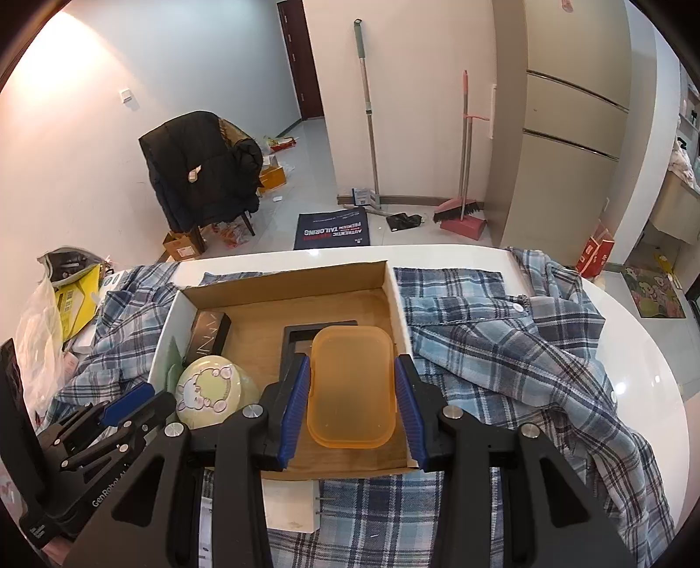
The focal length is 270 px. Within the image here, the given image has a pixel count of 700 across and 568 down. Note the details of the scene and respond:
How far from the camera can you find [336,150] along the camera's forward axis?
4.690 ft

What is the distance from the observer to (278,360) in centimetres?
24.2

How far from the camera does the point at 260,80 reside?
2.39 meters

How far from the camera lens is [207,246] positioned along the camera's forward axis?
1.67 metres

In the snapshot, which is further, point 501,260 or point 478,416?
point 501,260

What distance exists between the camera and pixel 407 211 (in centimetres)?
156.7

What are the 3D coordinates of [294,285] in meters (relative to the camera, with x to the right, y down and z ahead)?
(-0.055, -0.006, 0.269)

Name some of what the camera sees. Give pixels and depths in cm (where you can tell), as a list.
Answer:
- dark slim box (210, 334): 24.9 cm
- plaid shirt (503, 341): 20.3 cm
- white table (642, 371)
- black jacket (196, 170): 108.8 cm
- orange plastic lid (350, 389): 11.5 cm
- open cardboard box (284, 283): 26.6 cm

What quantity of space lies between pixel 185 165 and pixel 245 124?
1.77m

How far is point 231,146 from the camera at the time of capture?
43.67 inches

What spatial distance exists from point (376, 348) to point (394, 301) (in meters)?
0.11

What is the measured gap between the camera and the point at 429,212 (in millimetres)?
1544

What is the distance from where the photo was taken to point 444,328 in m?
0.24

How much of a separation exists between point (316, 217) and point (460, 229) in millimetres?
873

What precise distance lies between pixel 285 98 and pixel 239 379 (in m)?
4.08

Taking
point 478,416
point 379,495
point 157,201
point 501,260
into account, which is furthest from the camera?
point 157,201

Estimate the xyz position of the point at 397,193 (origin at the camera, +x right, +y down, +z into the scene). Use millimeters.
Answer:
(298, -605, 1567)

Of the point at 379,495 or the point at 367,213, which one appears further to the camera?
the point at 367,213
